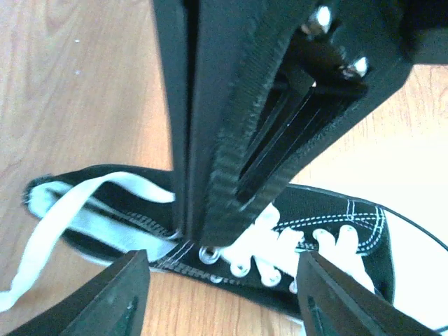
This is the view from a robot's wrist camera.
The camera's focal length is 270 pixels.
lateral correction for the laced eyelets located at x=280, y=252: right
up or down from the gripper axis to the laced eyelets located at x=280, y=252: down
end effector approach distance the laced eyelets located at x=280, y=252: 3.6 centimetres
